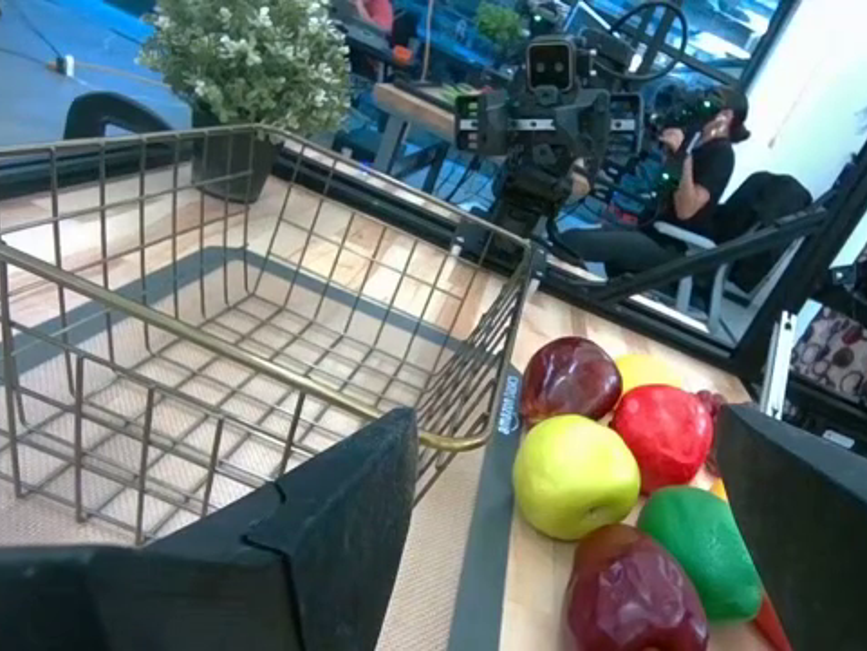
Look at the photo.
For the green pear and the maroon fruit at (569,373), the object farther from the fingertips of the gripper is the maroon fruit.
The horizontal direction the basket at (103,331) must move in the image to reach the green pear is right.
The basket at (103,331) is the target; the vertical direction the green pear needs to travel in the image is up.
